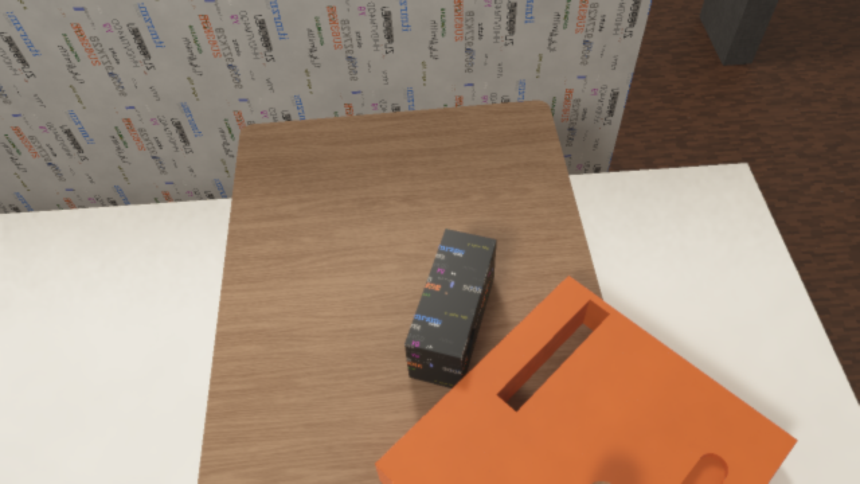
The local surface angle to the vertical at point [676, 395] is 90°.
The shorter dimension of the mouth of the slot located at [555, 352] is 1.9 cm.
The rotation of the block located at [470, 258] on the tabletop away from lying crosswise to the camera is 73°.
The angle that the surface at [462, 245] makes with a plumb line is 90°.
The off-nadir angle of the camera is 37°.
